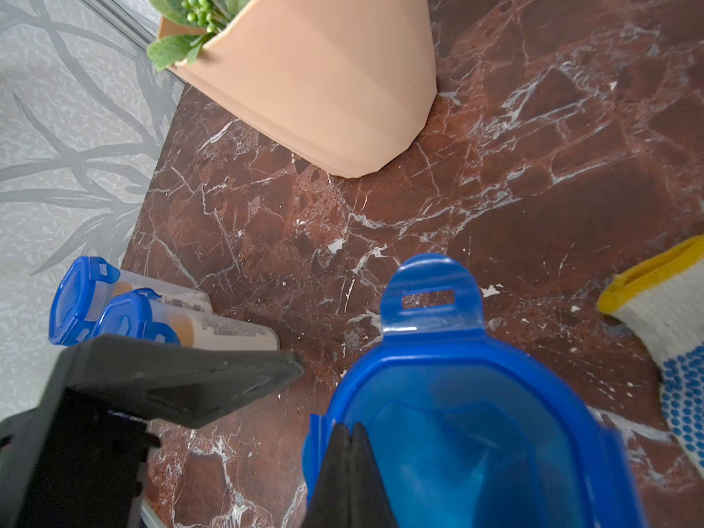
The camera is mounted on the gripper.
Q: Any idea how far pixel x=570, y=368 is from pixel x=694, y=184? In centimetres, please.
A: About 12.9 cm
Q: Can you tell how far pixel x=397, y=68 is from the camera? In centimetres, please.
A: About 22.8 cm
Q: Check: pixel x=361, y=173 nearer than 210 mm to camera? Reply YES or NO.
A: NO
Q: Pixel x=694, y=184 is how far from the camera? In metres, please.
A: About 0.187 m
